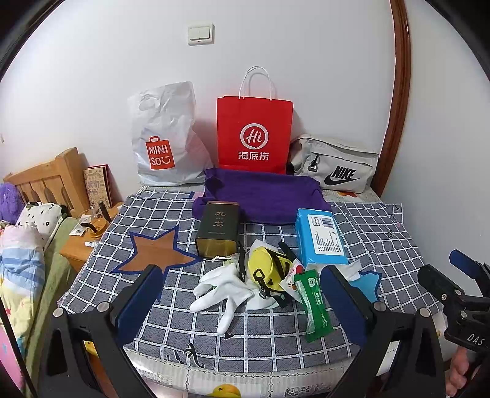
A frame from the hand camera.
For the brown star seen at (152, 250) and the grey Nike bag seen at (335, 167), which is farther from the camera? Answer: The grey Nike bag
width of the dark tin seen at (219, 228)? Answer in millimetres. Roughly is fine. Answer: Approx. 80 millimeters
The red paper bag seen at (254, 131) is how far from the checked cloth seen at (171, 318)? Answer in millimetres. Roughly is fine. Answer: Approx. 527 millimeters
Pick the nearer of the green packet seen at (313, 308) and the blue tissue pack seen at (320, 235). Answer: The green packet
